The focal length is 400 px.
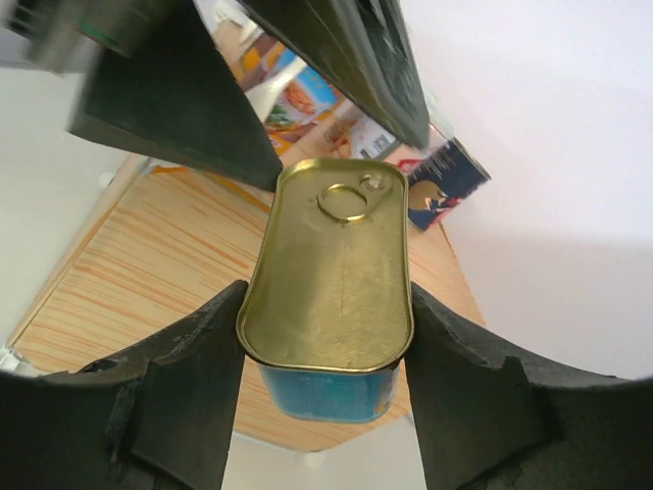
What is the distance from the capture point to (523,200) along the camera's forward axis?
61.9 cm

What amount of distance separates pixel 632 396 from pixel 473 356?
4.0cm

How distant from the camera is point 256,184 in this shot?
167 mm

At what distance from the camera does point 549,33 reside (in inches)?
21.04

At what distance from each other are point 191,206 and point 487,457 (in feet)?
0.779

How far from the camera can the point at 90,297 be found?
1.049 feet

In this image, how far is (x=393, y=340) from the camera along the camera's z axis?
11.2 cm

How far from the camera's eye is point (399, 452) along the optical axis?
2.338ft

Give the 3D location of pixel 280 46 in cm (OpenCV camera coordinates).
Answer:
(-3.6, -14.5, 28.9)

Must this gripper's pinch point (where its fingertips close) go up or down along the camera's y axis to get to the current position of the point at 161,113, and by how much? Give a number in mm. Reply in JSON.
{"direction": "up", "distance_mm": 63}

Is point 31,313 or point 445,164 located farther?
point 445,164

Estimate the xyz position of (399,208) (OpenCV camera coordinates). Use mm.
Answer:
(27, -14, 153)

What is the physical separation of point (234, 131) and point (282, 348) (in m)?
0.093

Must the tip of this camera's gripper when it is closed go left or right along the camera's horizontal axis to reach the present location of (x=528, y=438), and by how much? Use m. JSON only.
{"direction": "right", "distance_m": 0.031}

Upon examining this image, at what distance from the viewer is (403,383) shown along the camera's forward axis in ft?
1.456

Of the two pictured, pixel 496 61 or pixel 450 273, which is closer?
pixel 450 273

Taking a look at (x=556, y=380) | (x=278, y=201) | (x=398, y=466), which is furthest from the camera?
(x=398, y=466)

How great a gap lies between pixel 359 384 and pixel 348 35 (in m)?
0.088

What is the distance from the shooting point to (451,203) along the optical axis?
50.4cm

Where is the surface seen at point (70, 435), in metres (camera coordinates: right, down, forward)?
(-0.032, 0.023, 0.048)

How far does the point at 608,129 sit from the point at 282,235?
0.588m

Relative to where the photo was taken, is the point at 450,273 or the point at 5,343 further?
the point at 450,273

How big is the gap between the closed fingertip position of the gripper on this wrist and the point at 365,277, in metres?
0.025

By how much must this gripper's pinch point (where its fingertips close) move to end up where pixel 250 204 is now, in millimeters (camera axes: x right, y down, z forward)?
(-51, -44, 118)

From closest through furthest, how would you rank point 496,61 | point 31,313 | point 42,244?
point 31,313, point 42,244, point 496,61

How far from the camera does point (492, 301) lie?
2.258 ft

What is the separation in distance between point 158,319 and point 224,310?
0.266 meters
